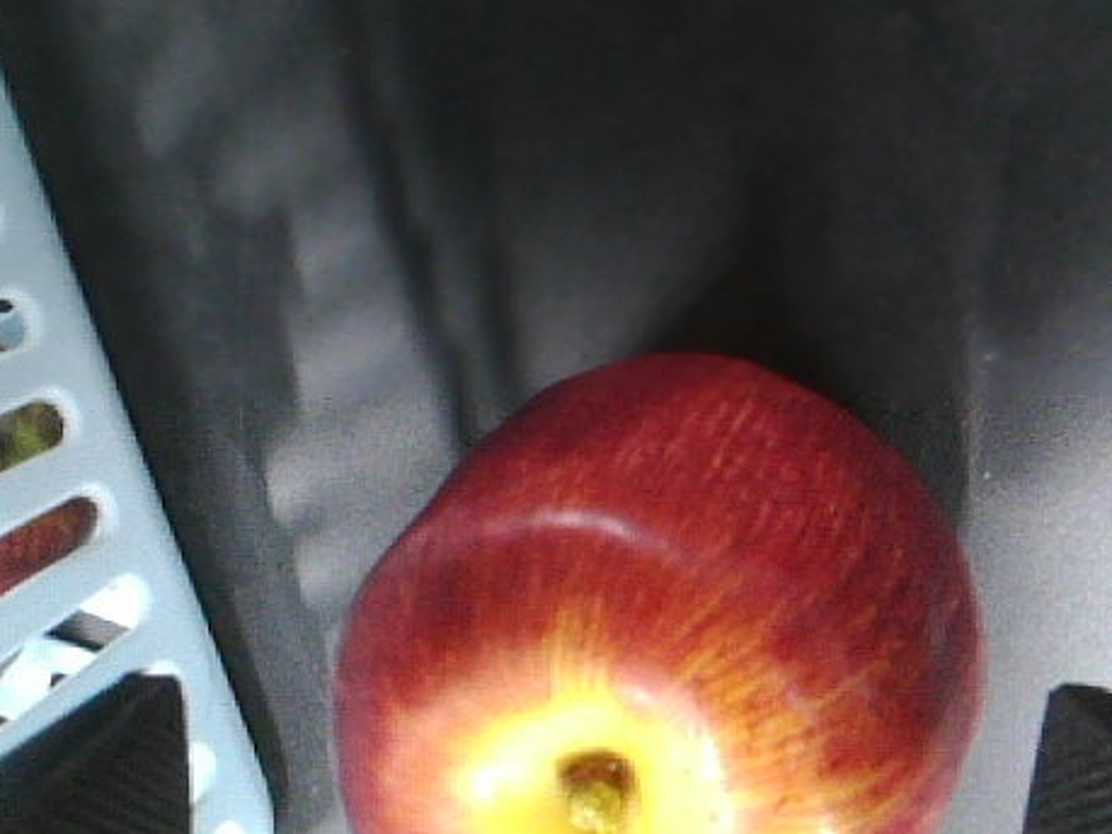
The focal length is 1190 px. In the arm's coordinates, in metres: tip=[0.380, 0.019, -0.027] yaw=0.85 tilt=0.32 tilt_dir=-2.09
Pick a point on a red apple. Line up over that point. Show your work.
Red apple: pixel (657, 670)
Spot straight below the gripper: (640, 755)
Error right in the picture ≈ 0.001 m
Error up in the picture ≈ 0.012 m
Picture right, in the arm's axes = (cos(yaw), sin(yaw)) = (cos(0.85), sin(0.85)) = (0.660, 0.751)
Picture up, in the arm's axes = (-sin(yaw), cos(yaw)) = (-0.751, 0.660)
Move = error right × picture right + error up × picture up = 0.001 × (0.660, 0.751) + 0.012 × (-0.751, 0.660) = (-0.008, 0.009) m
Target = tip + move = (0.380, 0.019) + (-0.008, 0.009) = (0.372, 0.028) m
Distance to move = √((-0.008)² + 0.009²) = 0.012 m
Lined up already (within 0.02 m)? 0.012 < 0.02, so yes
